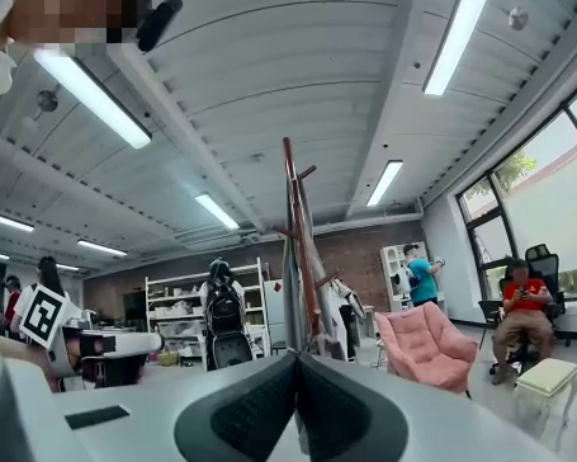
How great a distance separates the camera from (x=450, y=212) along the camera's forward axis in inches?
116.76

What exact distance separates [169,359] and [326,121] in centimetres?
484.5

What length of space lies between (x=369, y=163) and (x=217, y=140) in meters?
1.931

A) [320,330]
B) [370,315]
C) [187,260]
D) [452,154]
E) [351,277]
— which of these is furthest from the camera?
[187,260]

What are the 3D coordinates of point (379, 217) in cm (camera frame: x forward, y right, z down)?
(394.3, 198.3, -33.1)

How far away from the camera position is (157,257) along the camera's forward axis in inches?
173.77

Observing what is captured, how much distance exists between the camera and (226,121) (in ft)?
6.114

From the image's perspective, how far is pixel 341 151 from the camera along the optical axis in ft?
8.187

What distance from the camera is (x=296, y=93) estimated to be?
165.8cm

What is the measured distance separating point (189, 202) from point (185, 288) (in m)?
2.045

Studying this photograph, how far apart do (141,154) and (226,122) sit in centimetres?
109.9

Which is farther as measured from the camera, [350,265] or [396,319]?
[350,265]

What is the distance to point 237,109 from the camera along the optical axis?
1.759 m

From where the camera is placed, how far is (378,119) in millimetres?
1772

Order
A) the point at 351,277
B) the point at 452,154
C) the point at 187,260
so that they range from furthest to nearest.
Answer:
1. the point at 187,260
2. the point at 351,277
3. the point at 452,154

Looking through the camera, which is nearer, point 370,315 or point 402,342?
point 402,342

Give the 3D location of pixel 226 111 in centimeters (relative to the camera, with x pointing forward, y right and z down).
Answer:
(174.6, -61.3, -118.4)

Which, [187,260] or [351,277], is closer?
[351,277]

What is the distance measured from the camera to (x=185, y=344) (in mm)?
3256

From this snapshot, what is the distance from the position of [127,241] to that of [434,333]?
5.805 metres

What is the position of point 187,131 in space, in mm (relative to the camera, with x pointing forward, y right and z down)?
(1732, -998, -999)

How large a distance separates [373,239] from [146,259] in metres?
5.638

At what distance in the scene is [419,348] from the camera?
1.217 metres
